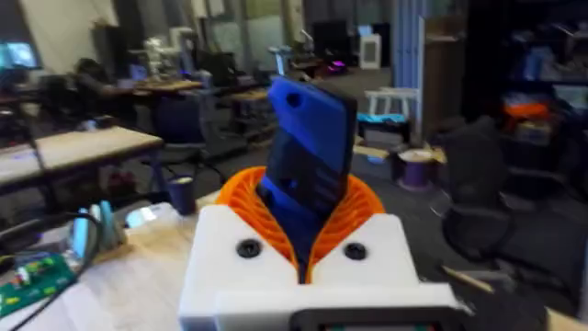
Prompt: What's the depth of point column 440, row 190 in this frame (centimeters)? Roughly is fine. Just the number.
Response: 300

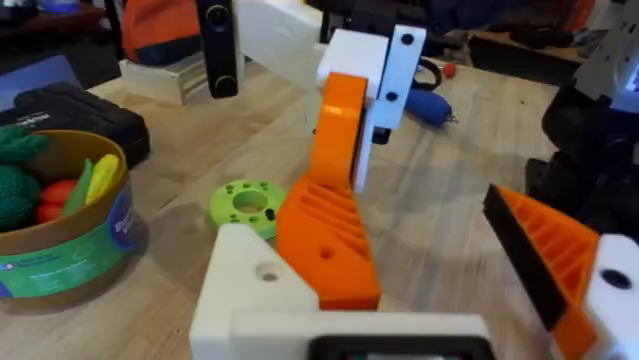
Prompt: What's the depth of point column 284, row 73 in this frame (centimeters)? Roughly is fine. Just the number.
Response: 29

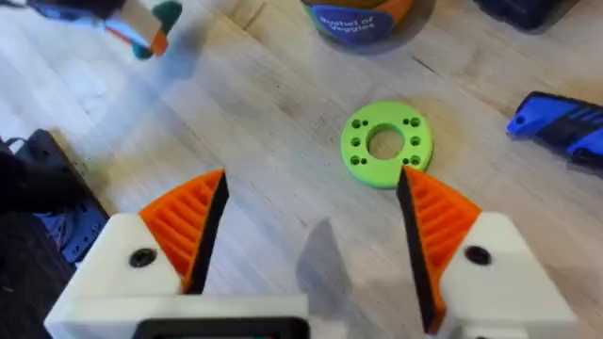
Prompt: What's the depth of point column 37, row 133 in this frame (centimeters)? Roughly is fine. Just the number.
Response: 49

